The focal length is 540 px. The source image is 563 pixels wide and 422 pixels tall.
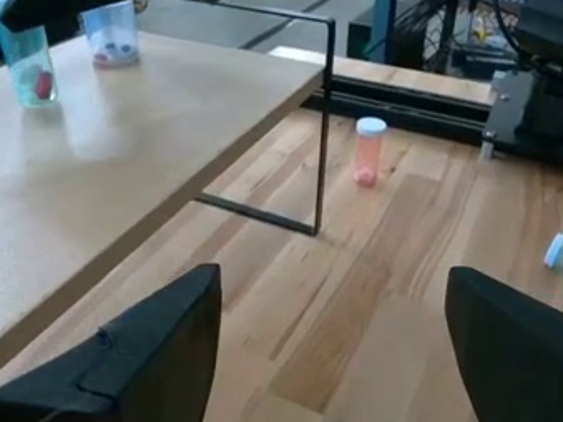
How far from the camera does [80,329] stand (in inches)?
14.84

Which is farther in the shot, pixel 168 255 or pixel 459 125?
pixel 459 125

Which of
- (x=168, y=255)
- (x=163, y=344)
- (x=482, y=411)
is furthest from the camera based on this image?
(x=168, y=255)

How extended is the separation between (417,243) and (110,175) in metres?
0.276

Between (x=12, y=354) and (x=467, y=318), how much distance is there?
159mm

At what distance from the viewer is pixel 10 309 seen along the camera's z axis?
19.2cm

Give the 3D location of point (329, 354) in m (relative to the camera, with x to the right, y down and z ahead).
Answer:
(0.032, 0.095, 0.357)

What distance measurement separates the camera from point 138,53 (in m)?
0.386

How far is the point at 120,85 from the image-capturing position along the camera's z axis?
34.7 centimetres

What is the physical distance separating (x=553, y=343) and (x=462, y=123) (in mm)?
555

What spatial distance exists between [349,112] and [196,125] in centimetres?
36.7

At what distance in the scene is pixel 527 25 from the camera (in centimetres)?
49.8

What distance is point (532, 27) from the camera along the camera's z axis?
1.618 ft

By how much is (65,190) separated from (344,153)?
1.197 ft

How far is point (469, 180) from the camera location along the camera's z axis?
20.91 inches

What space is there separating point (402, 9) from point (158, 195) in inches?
67.22

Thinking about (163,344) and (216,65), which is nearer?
(163,344)

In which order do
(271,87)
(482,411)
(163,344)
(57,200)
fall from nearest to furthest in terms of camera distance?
(163,344) < (482,411) < (57,200) < (271,87)

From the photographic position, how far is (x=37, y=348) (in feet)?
1.187

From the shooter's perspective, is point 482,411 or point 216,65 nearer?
point 482,411

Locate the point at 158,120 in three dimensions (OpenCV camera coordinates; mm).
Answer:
(-70, -52, 310)

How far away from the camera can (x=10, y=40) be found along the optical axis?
0.943 feet

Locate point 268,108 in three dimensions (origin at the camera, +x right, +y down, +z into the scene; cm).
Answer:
(-0.8, -6.1, 32.1)
